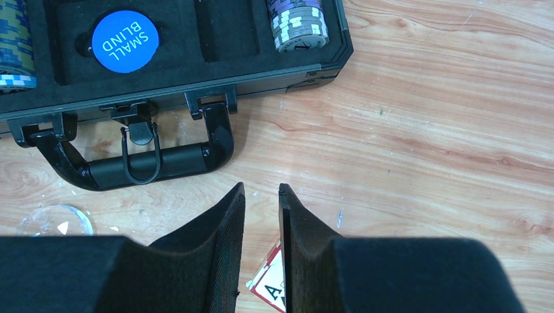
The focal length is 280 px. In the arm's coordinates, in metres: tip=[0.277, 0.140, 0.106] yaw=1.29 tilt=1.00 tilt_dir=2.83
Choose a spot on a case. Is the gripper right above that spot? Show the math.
Case: at (218, 63)
Spot straight below the gripper: (262, 191)
Gap right in the picture ≈ -0.032 m
Gap up in the picture ≈ 0.090 m
Picture right, in the arm's axes = (cos(yaw), sin(yaw)) = (cos(1.29), sin(1.29)) = (0.277, 0.961)
Picture up, in the arm's axes = (-sin(yaw), cos(yaw)) = (-0.961, 0.277)
Move = gap right * picture right + gap up * picture up = -0.032 * (0.277, 0.961) + 0.090 * (-0.961, 0.277) = (-0.095, -0.006) m
Goal = tip + move = (0.277, 0.140) + (-0.095, -0.006) = (0.182, 0.134) m
Distance to move = sqrt((-0.095)^2 + (-0.006)^2) = 0.095 m
Lined up (within 0.02 m)? 0.095 >= 0.02, so no
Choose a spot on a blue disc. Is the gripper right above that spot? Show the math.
Blue disc: at (125, 37)
Spot straight below the gripper: (262, 191)
Gap right in the picture ≈ -0.105 m
Gap up in the picture ≈ 0.116 m
Picture right, in the arm's axes = (cos(yaw), sin(yaw)) = (cos(1.29), sin(1.29)) = (0.277, 0.961)
Picture up, in the arm's axes = (-sin(yaw), cos(yaw)) = (-0.961, 0.277)
Move = gap right * picture right + gap up * picture up = -0.105 * (0.277, 0.961) + 0.116 * (-0.961, 0.277) = (-0.141, -0.069) m
Goal = tip + move = (0.277, 0.140) + (-0.141, -0.069) = (0.136, 0.071) m
Distance to move = sqrt((-0.141)^2 + (-0.069)^2) = 0.157 m
Lined up (within 0.02 m)? 0.157 >= 0.02, so no
